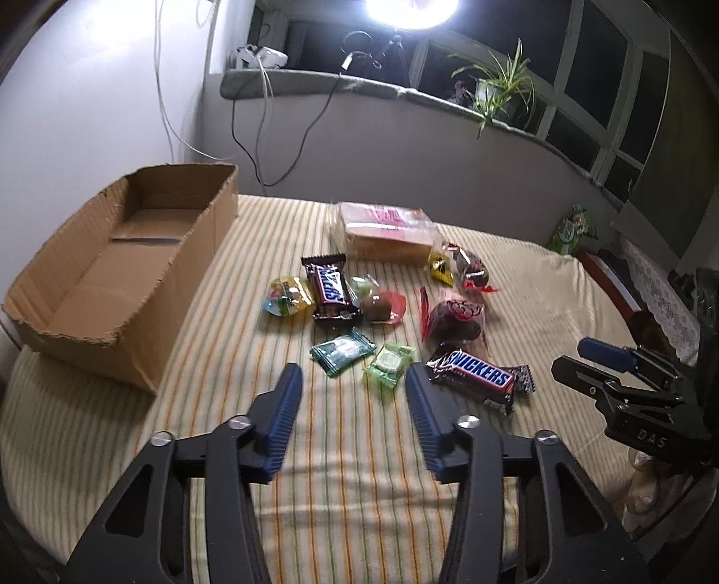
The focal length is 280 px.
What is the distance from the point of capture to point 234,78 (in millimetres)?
434

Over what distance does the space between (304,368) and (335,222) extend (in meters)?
0.172

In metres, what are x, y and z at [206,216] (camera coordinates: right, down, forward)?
(-0.120, -0.067, 0.196)

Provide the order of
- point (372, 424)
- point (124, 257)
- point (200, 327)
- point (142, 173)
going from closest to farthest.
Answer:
point (372, 424) < point (200, 327) < point (124, 257) < point (142, 173)

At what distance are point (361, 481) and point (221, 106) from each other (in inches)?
28.54

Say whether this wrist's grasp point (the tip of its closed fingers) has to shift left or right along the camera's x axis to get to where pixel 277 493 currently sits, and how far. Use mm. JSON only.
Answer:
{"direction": "left", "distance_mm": 42}

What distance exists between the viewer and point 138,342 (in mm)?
118

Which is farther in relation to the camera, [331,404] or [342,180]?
[342,180]

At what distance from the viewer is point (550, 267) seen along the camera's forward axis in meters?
0.387

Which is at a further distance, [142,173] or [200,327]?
[142,173]

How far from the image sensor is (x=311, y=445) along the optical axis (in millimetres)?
147

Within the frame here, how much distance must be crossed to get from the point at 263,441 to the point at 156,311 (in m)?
0.117

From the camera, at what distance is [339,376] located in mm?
186

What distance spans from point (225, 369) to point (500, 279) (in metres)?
0.323

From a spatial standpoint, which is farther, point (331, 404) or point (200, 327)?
point (200, 327)

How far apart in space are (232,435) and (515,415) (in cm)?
21.0

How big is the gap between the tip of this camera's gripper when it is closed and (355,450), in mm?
60

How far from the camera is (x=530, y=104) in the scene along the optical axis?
0.508 m

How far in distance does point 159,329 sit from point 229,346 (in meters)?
0.055

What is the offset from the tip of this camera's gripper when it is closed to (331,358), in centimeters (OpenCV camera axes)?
(-1.5, 0.8, 6.1)

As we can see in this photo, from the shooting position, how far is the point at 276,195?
666 mm

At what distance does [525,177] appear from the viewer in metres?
0.672

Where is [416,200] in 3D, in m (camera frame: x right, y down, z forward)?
(0.174, -0.272, 0.718)

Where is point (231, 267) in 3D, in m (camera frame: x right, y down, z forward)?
(-0.117, -0.030, 0.245)

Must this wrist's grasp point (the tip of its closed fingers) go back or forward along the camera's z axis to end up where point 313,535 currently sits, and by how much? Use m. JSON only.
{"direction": "back", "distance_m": 0.024}

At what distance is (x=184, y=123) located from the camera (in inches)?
16.53

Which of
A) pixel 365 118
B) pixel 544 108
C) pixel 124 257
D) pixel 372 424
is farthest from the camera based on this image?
pixel 544 108
